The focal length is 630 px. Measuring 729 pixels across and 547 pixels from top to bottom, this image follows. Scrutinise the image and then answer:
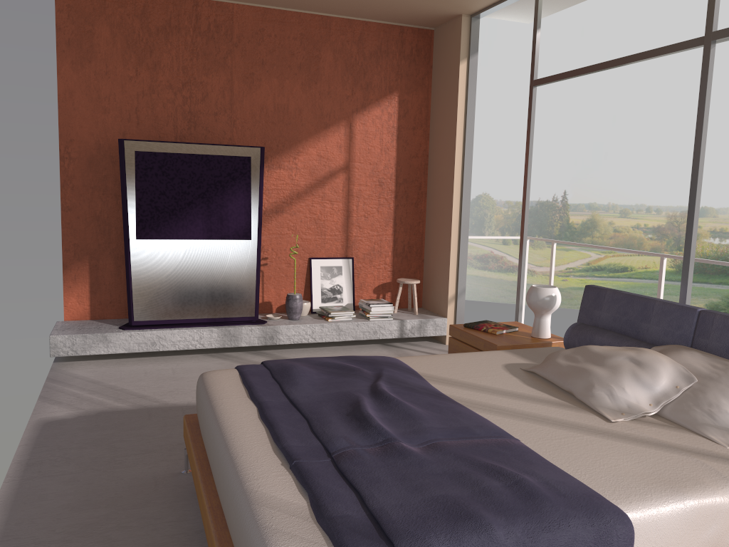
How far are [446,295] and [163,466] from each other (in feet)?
11.7

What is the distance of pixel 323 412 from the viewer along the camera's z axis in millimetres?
2518

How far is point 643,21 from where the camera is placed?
20438 mm

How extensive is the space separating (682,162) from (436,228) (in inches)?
682

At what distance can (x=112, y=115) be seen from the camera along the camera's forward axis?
5.49 meters

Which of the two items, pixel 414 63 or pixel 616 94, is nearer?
pixel 414 63

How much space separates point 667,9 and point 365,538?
2281cm

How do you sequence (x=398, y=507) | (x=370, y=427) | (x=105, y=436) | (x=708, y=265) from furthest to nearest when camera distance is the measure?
(x=708, y=265) → (x=105, y=436) → (x=370, y=427) → (x=398, y=507)

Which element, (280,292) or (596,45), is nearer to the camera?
(280,292)

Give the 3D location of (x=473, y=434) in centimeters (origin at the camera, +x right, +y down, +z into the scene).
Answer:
(41, 60, 237)

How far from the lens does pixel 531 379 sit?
10.4 feet

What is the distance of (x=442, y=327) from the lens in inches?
246

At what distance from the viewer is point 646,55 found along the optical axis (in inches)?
158

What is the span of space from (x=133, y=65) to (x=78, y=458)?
3.52 meters

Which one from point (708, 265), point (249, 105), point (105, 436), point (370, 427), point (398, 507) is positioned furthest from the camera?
point (708, 265)

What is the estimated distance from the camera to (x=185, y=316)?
17.9 feet

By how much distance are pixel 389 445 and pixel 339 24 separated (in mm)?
4931

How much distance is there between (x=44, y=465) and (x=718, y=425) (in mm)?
3218

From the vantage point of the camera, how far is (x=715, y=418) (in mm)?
2517

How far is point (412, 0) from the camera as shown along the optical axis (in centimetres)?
552

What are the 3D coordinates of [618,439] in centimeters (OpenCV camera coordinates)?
(98, 64, 243)

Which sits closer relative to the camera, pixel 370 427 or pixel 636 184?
pixel 370 427

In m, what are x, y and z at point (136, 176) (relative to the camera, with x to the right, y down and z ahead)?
(-1.90, -0.80, 5.24)
